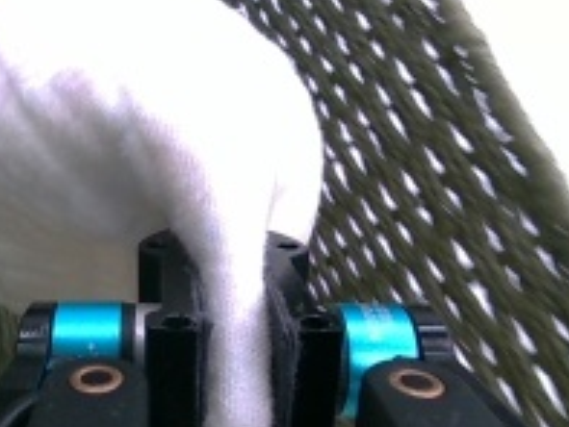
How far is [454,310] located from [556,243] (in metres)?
0.037

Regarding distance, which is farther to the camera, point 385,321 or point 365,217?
point 365,217

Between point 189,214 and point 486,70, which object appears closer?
point 189,214

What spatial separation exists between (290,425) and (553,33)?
404 millimetres

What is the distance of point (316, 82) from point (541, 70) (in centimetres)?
22.8

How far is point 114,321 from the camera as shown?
0.081 metres

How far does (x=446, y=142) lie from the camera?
0.181 m

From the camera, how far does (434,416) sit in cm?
6.8

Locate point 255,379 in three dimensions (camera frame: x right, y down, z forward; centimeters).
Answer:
(-0.4, 2.3, 8.8)

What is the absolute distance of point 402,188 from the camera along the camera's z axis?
0.643 ft

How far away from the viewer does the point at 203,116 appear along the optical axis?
0.104m

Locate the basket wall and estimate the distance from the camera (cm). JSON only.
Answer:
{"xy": [469, 194], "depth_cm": 17.7}

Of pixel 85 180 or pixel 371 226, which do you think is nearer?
pixel 85 180

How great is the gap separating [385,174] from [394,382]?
0.133 m

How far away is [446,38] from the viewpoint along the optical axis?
17.7 cm

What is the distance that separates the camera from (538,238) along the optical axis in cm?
16.3

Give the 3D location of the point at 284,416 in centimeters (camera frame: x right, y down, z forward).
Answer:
(0.0, 2.7, 8.4)

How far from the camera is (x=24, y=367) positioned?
0.244ft
